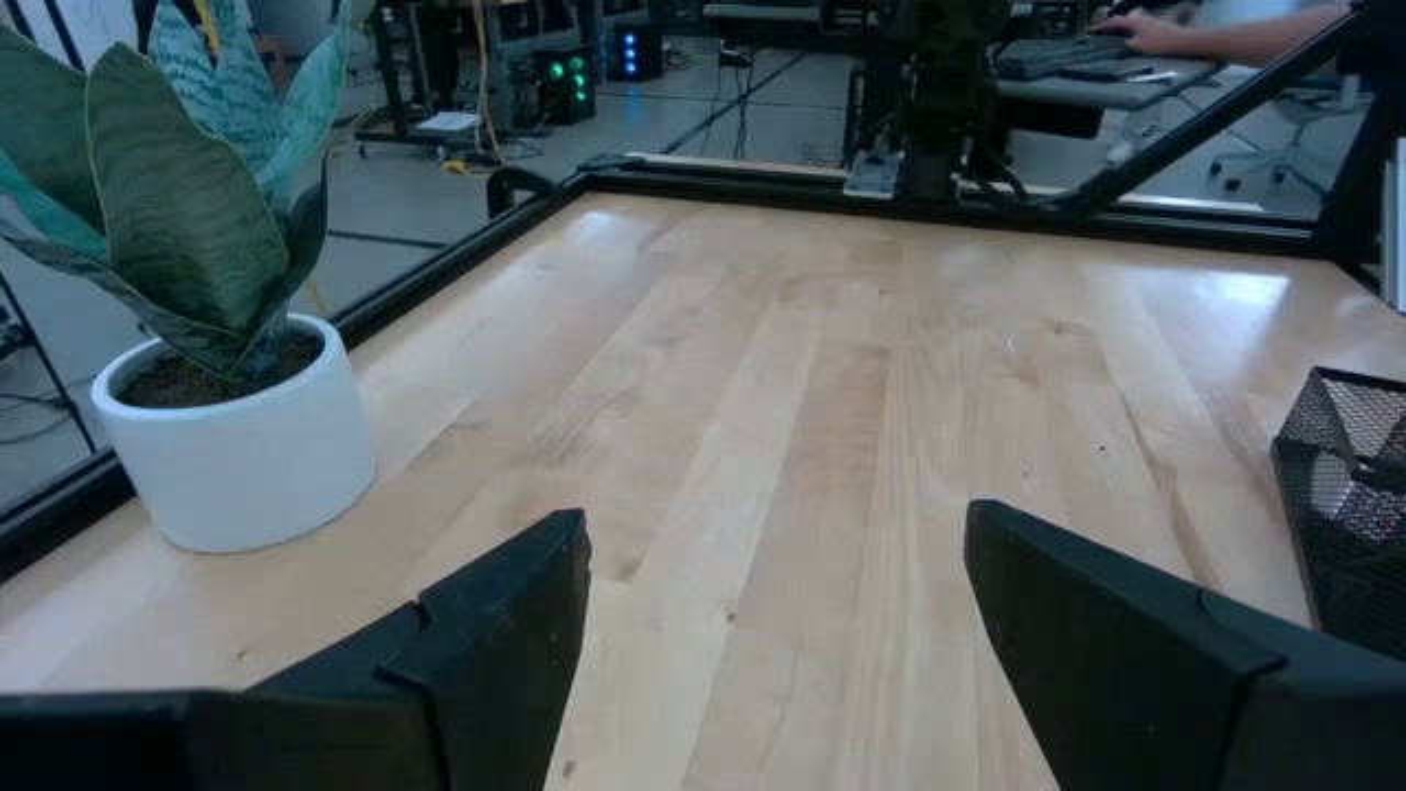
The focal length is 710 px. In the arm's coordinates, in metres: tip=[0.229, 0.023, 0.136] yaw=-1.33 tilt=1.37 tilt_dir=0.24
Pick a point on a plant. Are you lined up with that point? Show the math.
Plant: pixel (154, 150)
Going straight down, the gripper lands: below the picture
Error right in the picture ~ -0.181 m
Error up in the picture ~ 0.140 m
Picture right, in the arm's axes = (cos(yaw), sin(yaw)) = (cos(-1.33), sin(-1.33)) = (0.238, -0.971)
Picture up, in the arm's axes = (-sin(yaw), cos(yaw)) = (0.971, 0.238)
Move = error right * picture right + error up * picture up = -0.181 * (0.238, -0.971) + 0.140 * (0.971, 0.238) = (0.093, 0.209) m
Target = tip + move = (0.229, 0.023) + (0.093, 0.209) = (0.322, 0.232) m
Distance to move = sqrt(0.093**2 + 0.209**2) = 0.229 m
Lined up (within 0.02 m)? 0.229 >= 0.02, so no
